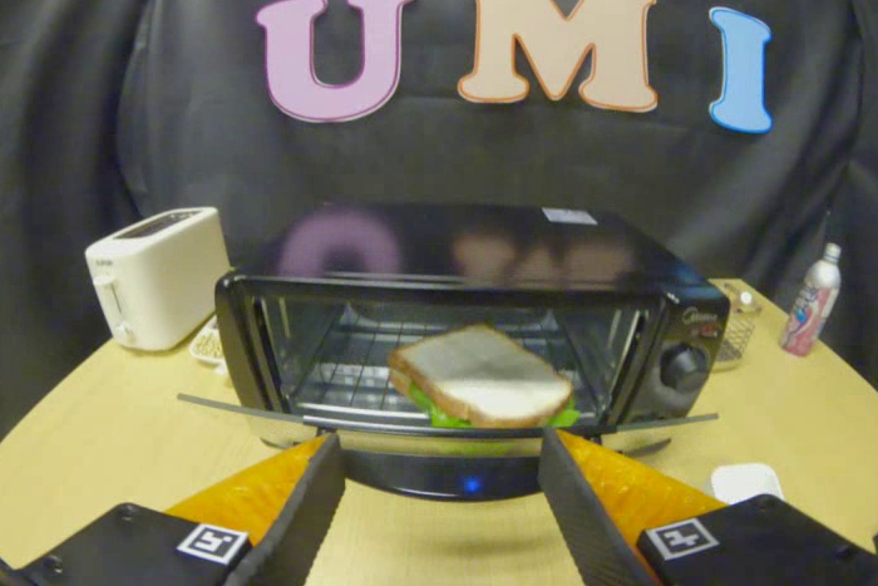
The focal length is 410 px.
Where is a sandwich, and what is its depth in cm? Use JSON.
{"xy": [469, 375], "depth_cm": 28.2}
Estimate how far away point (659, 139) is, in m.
0.624
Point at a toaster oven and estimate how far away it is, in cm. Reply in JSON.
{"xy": [379, 275], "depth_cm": 23.9}
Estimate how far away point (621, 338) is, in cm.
26.4
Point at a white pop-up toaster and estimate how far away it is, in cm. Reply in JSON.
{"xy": [157, 266], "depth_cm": 41.9}
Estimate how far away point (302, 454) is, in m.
0.123
